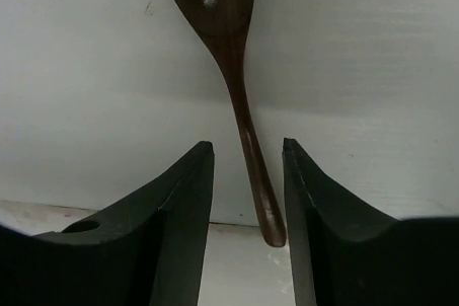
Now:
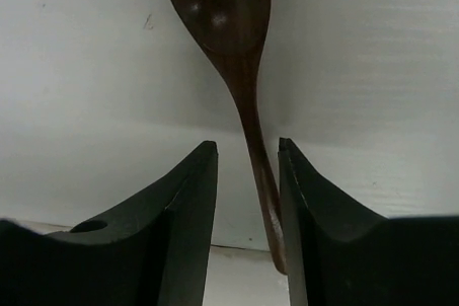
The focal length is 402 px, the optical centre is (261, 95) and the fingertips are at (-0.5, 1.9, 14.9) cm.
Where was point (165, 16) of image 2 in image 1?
[164, 4]
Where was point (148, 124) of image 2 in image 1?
[145, 99]
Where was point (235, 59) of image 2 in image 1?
[224, 39]
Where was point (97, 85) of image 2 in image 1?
[101, 66]
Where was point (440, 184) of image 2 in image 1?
[411, 156]
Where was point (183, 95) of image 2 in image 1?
[177, 73]
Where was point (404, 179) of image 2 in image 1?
[378, 151]
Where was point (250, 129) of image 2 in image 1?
[237, 101]
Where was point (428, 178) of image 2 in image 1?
[399, 150]
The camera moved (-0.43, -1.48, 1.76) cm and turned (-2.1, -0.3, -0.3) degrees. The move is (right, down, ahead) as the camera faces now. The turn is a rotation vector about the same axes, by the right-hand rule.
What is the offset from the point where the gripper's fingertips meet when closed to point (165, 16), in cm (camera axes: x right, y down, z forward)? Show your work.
In image 1: (164, 4)
Lens distortion: small
Without the rotation = (164, 4) rotated by (2.1, 0.3, 0.3) degrees = (166, -12)
Parallax in y = -12 - 16 = -28 px
Pixels from centre = -12 - 95 = -107 px
Depth = (focal length * move down - pixels from centre * move ahead) / parallax = (402 * (-1.48) - (-107) * 1.76) / (-28) = (-594.96 - (-188.32)) / (-28) = -406.64 / (-28) = 14.5 cm
Right of the camera = (x - centre x) * depth / focal length = (165 - 261) * 14.5 / 402 = -3.5 cm
Down from the camera = (y - centre y) * depth / focal length = (16 - 95) * 14.5 / 402 = -2.8 cm
Offset = (right, down, depth) - fingertips = (-3.5, -2.8, 14.5) - (-0.5, 1.9, 14.9) = (-3.0, -4.7, -0.4) cm
Would closing now pinch that exact spot? no
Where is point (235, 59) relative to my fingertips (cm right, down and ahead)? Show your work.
In image 1: (224, 39)
Lens distortion: small
Without the rotation = (224, 39) rotated by (2.1, 0.3, 0.3) degrees = (226, 24)
Parallax in y = 24 - 59 = -35 px
Pixels from centre = 24 - 95 = -71 px
Depth = (focal length * move down - pixels from centre * move ahead) / parallax = (402 * (-1.48) - (-71) * 1.76) / (-35) = (-594.96 - (-124.96)) / (-35) = -470 / (-35) = 13.4 cm
Right of the camera = (x - centre x) * depth / focal length = (235 - 261) * 13.4 / 402 = -0.9 cm
Down from the camera = (y - centre y) * depth / focal length = (59 - 95) * 13.4 / 402 = -1.2 cm
Offset = (right, down, depth) - fingertips = (-0.9, -1.2, 13.4) - (-0.5, 1.9, 14.9) = (-0.4, -3.1, -1.5) cm
Would closing now pinch that exact spot? no
